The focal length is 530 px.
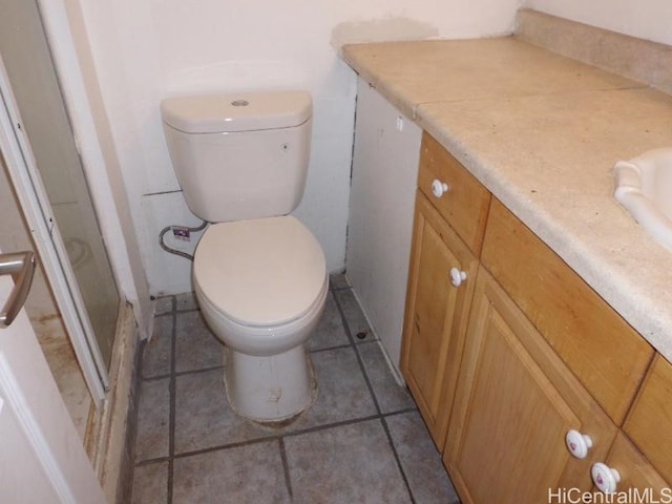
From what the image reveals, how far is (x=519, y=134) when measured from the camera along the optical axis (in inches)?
39.7

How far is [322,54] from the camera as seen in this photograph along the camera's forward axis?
159 cm

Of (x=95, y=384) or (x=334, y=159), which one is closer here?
(x=95, y=384)

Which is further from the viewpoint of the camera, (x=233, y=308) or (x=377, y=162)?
(x=377, y=162)

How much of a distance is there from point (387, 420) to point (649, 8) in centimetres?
123

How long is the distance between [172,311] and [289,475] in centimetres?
79

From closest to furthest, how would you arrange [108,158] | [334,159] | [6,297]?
1. [6,297]
2. [108,158]
3. [334,159]

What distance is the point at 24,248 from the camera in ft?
3.96

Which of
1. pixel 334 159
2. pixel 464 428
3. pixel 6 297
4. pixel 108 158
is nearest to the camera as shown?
pixel 6 297

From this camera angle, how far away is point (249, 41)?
152 cm

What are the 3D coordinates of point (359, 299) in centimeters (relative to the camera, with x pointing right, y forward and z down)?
(9, 192, 17)

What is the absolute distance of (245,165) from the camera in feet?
4.92

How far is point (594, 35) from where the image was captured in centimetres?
138

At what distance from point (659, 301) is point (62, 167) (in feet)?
4.03

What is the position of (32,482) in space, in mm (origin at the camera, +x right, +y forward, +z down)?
(-384, 671, 292)

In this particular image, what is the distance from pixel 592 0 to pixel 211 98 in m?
1.06

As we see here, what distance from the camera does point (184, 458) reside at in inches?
55.4

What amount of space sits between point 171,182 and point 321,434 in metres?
0.90

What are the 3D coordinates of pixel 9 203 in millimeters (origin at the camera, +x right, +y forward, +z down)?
(-752, 1225, -113)

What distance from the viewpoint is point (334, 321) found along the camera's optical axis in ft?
6.12

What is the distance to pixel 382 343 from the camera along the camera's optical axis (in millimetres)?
1695

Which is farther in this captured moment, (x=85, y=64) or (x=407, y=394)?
(x=407, y=394)

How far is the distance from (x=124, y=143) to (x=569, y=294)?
132 centimetres
